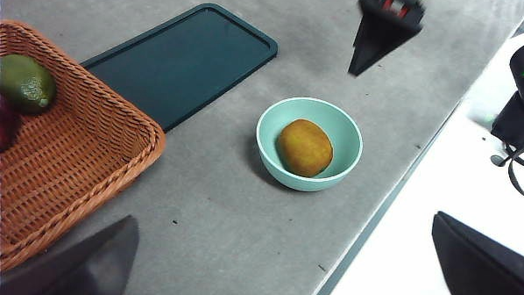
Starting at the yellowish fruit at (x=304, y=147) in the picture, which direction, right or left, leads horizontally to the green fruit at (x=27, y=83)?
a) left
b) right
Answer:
a
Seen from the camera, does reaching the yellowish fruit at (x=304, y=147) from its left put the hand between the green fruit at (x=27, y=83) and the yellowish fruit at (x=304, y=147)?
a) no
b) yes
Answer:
b
